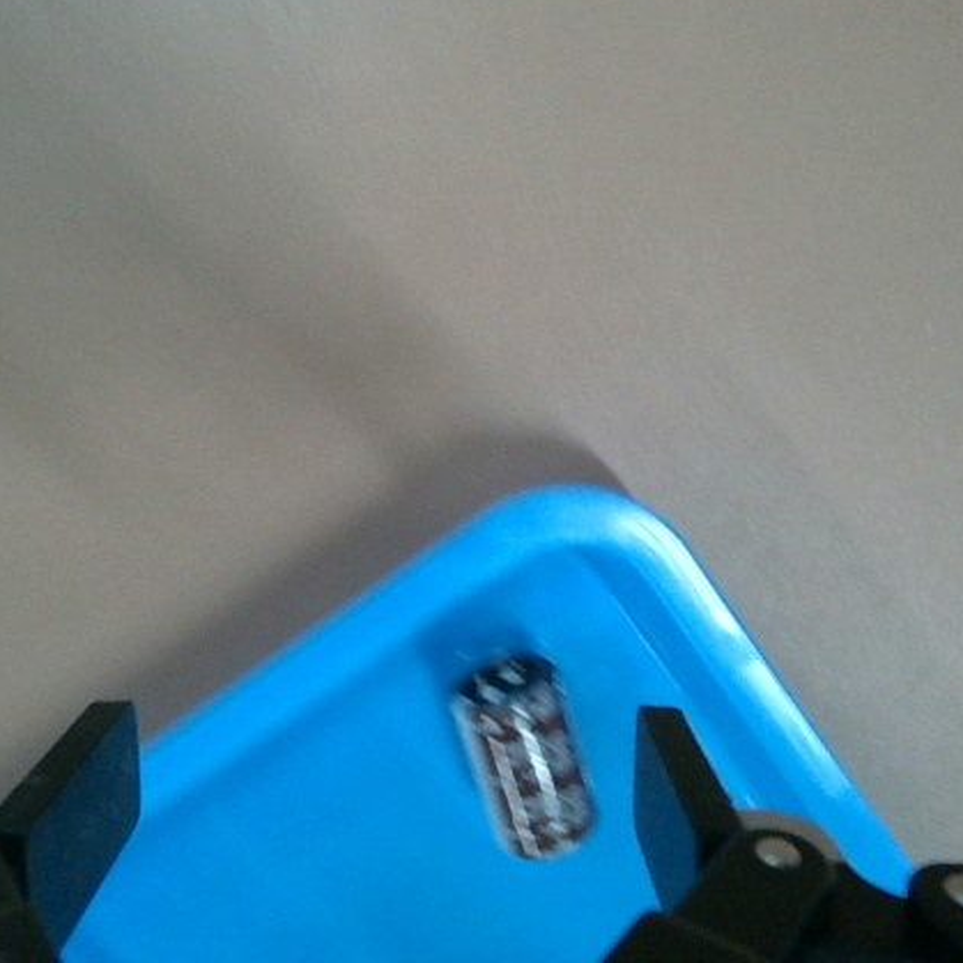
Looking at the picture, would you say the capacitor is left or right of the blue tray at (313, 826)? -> right
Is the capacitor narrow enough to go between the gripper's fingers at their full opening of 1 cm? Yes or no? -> no
